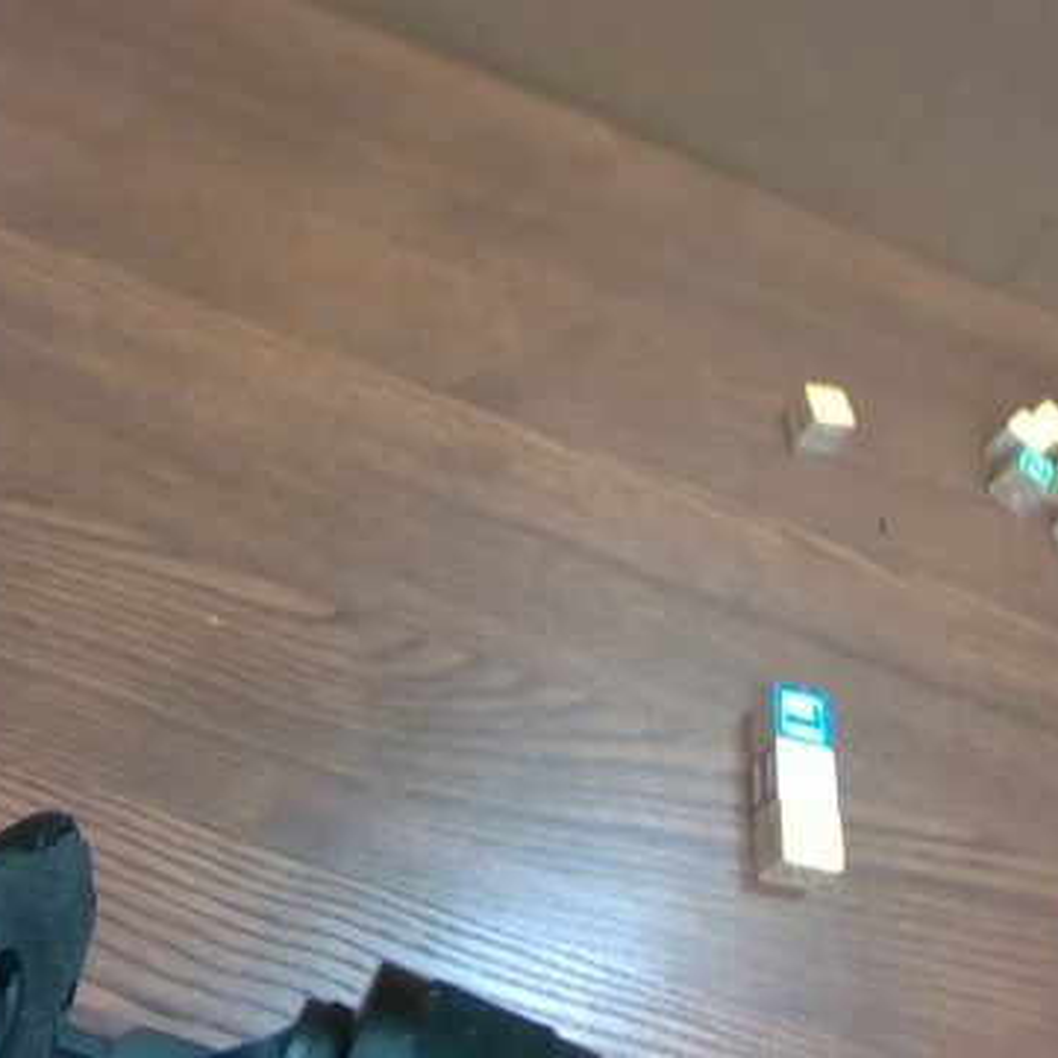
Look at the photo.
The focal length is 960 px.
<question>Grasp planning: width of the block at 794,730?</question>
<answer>0.041 metres.</answer>
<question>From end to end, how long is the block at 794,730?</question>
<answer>0.100 metres.</answer>
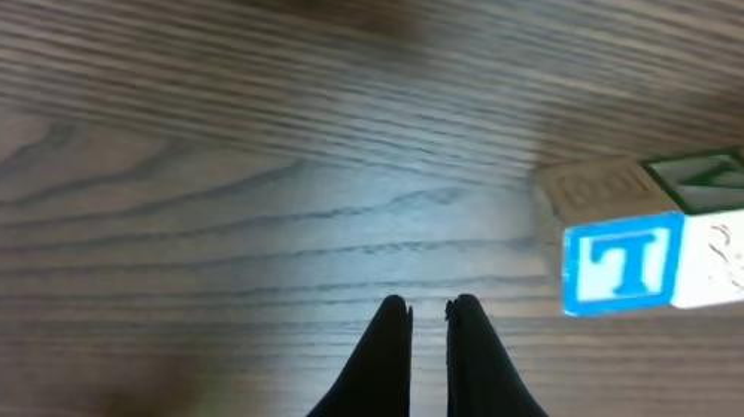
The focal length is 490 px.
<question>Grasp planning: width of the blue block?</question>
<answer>0.030 metres.</answer>
